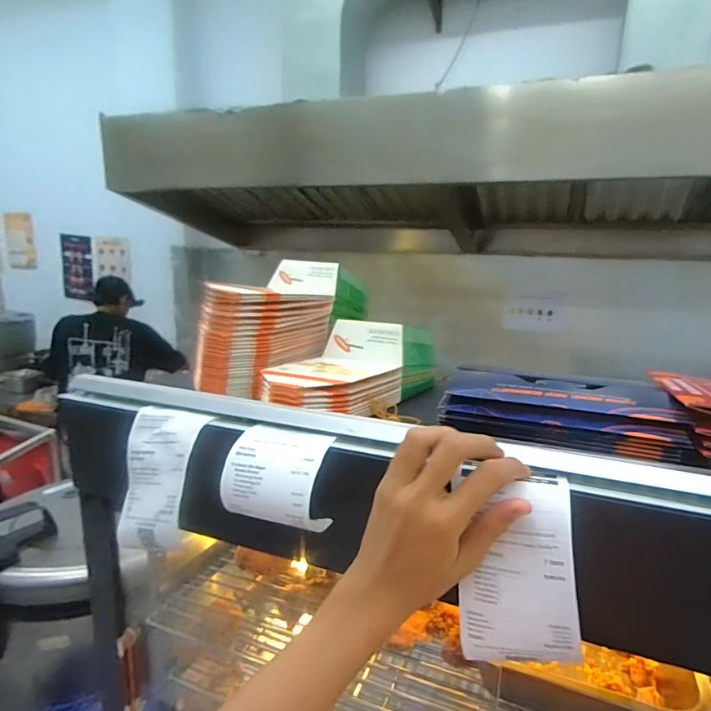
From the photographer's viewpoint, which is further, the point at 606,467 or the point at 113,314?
the point at 113,314

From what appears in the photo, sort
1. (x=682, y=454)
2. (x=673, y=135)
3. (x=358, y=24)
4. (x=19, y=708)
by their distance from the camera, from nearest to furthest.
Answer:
(x=682, y=454), (x=19, y=708), (x=673, y=135), (x=358, y=24)

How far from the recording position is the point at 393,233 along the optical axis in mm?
2764

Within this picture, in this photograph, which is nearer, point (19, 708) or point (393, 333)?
point (393, 333)

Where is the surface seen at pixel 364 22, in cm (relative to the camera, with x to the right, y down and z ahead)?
(5.4, -162.8, 233.8)

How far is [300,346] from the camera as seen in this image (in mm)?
559

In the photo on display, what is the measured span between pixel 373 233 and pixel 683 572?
8.339 ft

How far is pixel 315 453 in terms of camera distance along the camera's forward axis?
0.357 meters

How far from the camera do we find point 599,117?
164.5 cm

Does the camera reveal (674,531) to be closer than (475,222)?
Yes

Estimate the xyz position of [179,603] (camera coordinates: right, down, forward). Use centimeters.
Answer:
(-22.1, 31.6, 60.1)

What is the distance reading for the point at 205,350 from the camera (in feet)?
1.684

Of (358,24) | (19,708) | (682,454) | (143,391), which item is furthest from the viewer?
(358,24)

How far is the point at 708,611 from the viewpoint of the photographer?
45.1 centimetres

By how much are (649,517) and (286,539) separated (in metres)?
0.455

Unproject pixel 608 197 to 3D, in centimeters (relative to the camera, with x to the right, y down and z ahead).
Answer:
(116.9, -72.9, 205.6)

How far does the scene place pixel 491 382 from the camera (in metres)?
0.361

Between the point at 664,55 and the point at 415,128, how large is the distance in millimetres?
1104

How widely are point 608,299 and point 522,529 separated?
237.6 cm

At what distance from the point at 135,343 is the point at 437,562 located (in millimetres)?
2569

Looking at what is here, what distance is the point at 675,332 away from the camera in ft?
7.291

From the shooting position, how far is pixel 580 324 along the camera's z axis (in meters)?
2.397

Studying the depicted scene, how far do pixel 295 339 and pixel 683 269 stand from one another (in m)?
2.389
